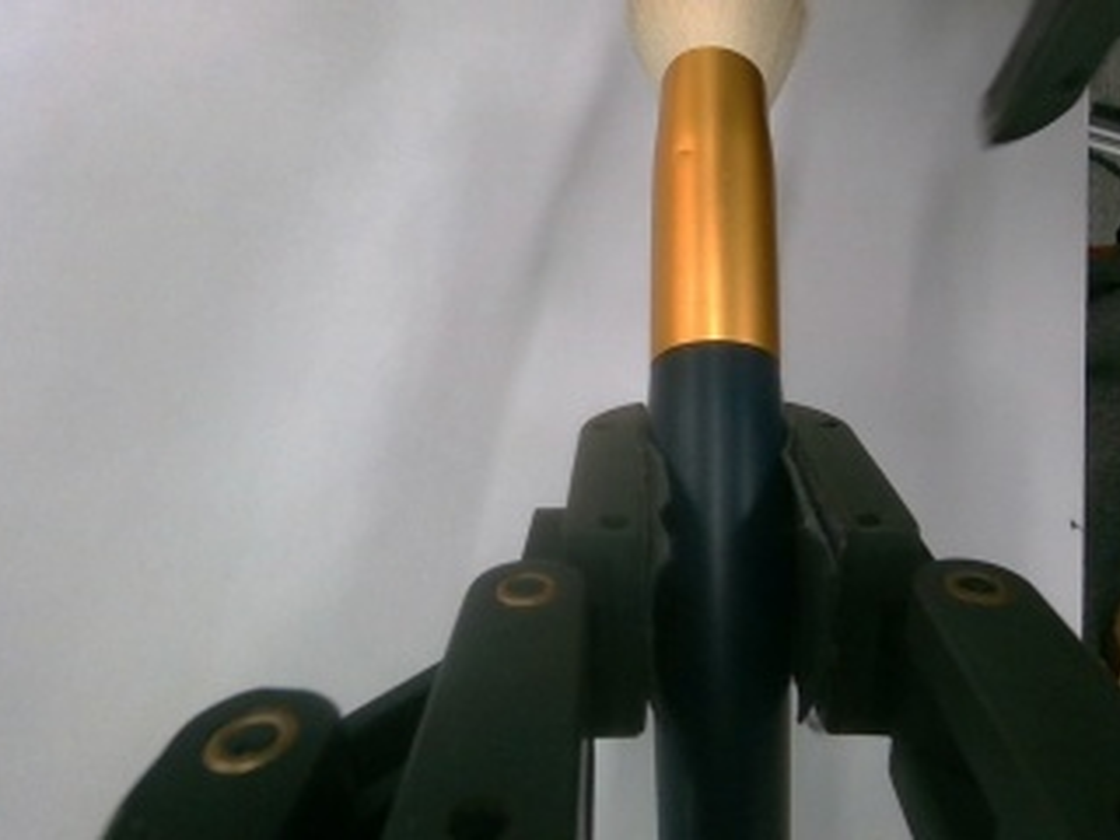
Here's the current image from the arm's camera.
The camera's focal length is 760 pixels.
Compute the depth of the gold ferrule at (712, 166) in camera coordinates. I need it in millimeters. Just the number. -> 90
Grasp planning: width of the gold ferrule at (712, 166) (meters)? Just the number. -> 0.014
